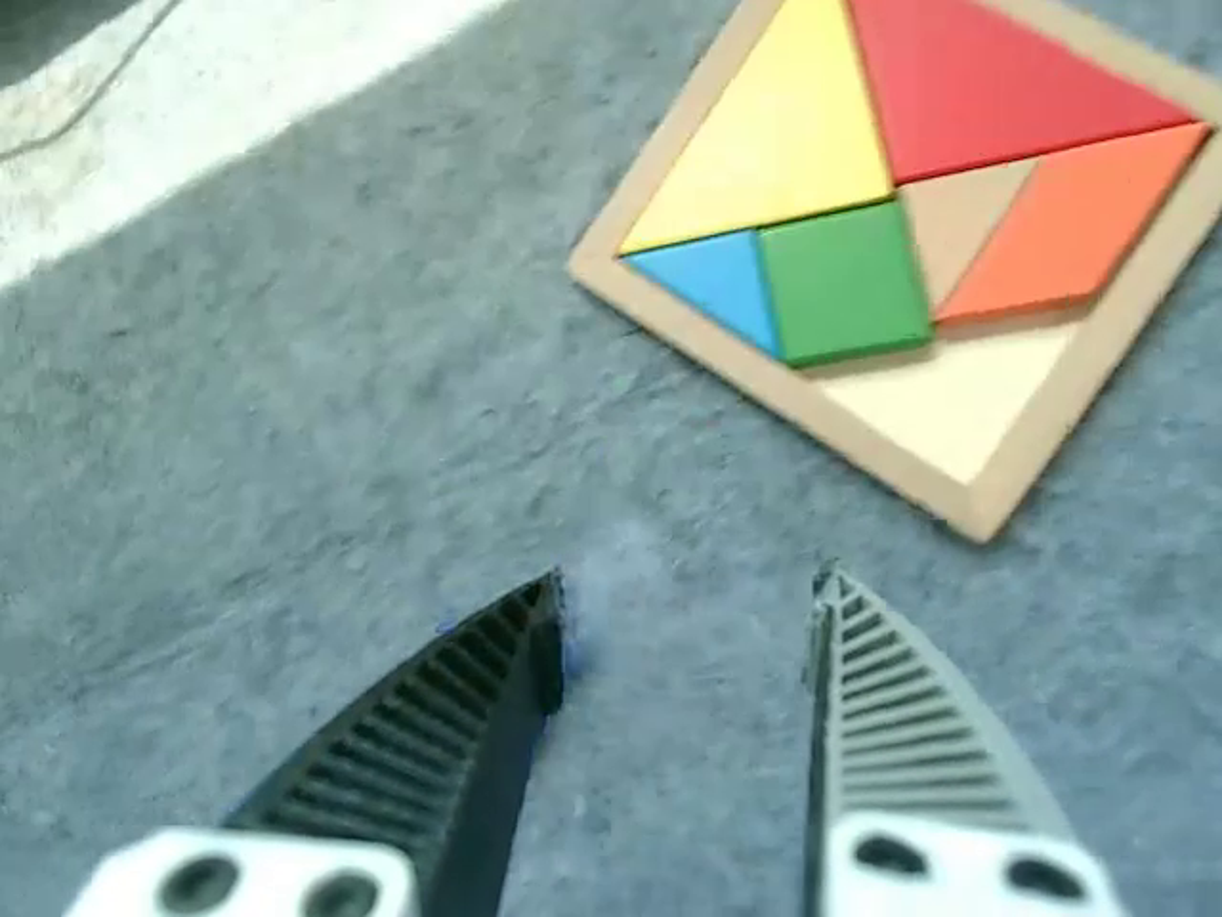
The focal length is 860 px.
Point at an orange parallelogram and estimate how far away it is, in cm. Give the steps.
Location: (1070, 218)
Edge pixels: (1019, 189), (1121, 260)
Size in pixels = sqrt((1121 - 1019)^2 + (260 - 189)^2) = 124 px
True size ≈ 2.7 cm
Depth = focal length * true size / size in pixels = 860 * 2.7 / 124 = 18.7 cm
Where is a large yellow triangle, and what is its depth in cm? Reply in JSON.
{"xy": [793, 144], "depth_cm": 21.0}
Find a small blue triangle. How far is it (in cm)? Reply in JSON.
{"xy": [716, 277], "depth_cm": 21.2}
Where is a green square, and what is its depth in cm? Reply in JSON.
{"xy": [841, 285], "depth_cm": 20.5}
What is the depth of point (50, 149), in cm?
26.8
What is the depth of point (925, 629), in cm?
20.8
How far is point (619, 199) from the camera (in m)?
0.219
